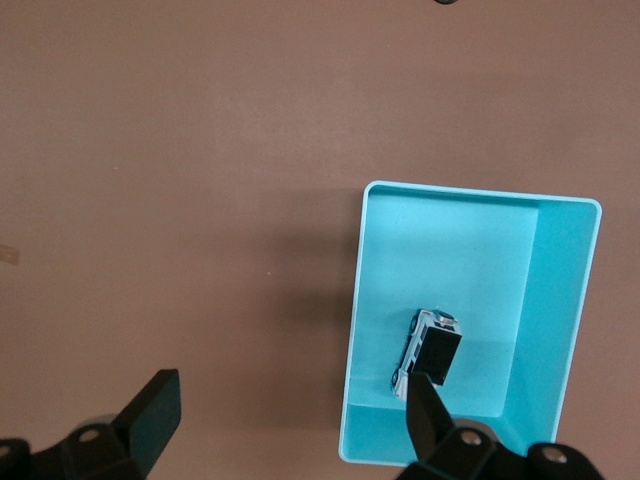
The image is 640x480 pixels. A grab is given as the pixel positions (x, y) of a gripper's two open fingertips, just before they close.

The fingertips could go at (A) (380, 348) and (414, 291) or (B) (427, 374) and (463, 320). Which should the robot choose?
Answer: B

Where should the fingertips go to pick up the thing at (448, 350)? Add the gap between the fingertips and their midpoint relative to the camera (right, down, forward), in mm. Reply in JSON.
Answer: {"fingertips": [[402, 323], [454, 364]], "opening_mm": 89, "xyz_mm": [136, 131, 494]}

